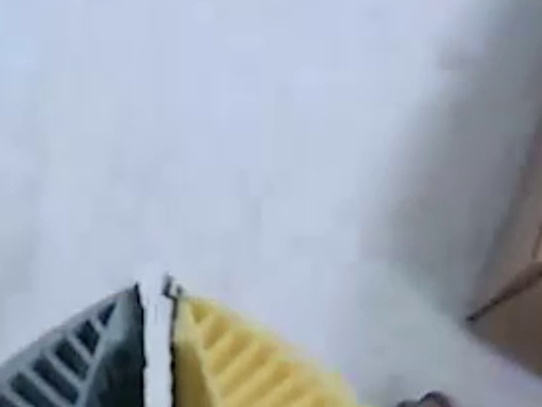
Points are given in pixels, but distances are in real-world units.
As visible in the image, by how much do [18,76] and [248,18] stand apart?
0.07 meters

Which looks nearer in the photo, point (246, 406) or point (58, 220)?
point (246, 406)

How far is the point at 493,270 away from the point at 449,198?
24mm

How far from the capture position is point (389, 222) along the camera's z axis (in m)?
0.24

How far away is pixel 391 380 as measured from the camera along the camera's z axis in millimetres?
224

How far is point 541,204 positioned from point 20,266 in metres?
0.13

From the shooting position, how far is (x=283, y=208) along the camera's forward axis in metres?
0.24

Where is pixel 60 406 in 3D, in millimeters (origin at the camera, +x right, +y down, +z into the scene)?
(-23, 22, 100)

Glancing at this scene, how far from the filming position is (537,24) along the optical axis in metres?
0.29

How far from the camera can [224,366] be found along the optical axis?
0.11m

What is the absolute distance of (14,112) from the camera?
22.7cm

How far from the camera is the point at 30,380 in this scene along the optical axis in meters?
0.10

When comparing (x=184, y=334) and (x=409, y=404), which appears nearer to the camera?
(x=184, y=334)

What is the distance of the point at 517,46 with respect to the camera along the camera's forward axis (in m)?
0.28

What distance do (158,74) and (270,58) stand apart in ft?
0.11

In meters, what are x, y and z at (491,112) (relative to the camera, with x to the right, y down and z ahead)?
(0.064, -0.027, 0.269)

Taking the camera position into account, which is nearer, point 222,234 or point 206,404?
point 206,404

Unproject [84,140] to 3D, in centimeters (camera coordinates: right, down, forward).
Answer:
(-4.8, -1.6, 22.9)

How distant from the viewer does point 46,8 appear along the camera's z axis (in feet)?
0.80

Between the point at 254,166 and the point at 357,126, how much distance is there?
3.5 cm
